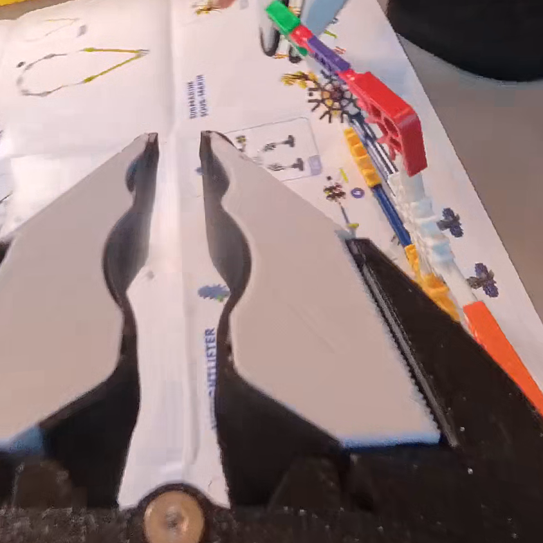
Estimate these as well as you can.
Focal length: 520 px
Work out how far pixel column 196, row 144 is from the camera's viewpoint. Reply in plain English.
Depth: 11.9in.
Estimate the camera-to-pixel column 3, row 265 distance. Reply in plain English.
Its depth is about 3.3in.
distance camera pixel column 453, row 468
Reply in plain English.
Its depth is about 2.7in.
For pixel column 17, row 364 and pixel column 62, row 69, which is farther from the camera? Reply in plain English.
Pixel column 62, row 69, by depth.
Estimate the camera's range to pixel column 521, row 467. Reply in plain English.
The depth is 2.8in.
